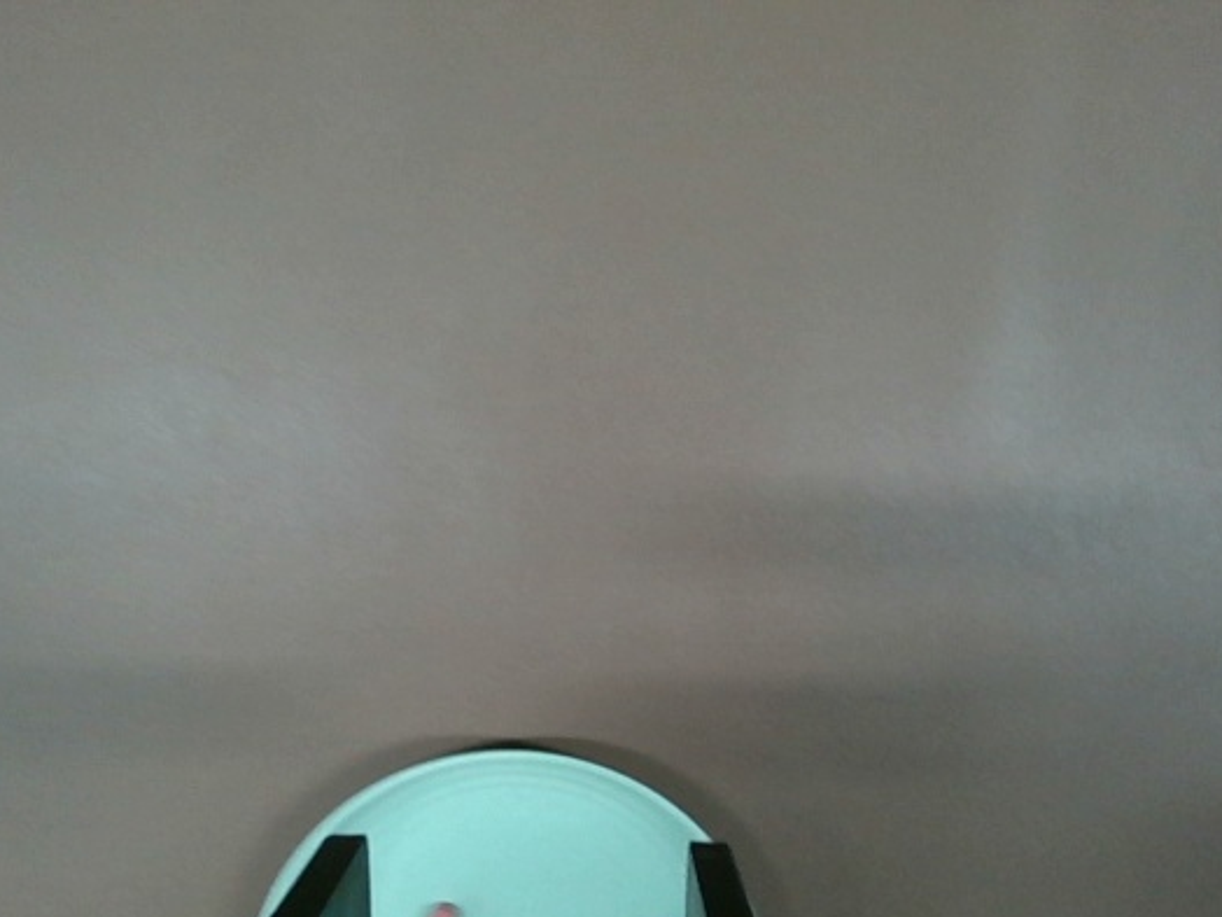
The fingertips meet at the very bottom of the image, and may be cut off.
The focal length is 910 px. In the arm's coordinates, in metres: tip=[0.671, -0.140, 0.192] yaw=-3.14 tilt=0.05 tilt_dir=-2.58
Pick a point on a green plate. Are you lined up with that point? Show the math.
Green plate: pixel (558, 857)
Where the gripper would land: (538, 695)
Gap right in the picture ≈ 0.007 m
Gap up in the picture ≈ -0.066 m
Picture right, in the arm's axes = (cos(yaw), sin(yaw)) = (cos(-3.14), sin(-3.14)) = (-1.000, -0.002)
Picture up, in the arm's axes = (-sin(yaw), cos(yaw)) = (0.002, -1.000)
Move = gap right × picture right + gap up × picture up = 0.007 × (-1.000, -0.002) + (-0.066) × (0.002, -1.000) = (-0.007, 0.066) m
New position = tip + move = (0.671, -0.140) + (-0.007, 0.066) = (0.664, -0.074) m
Length of the move = √((-0.007)² + 0.066²) = 0.066 m
Lined up (within 0.02 m)? 0.066 ≥ 0.02, so no
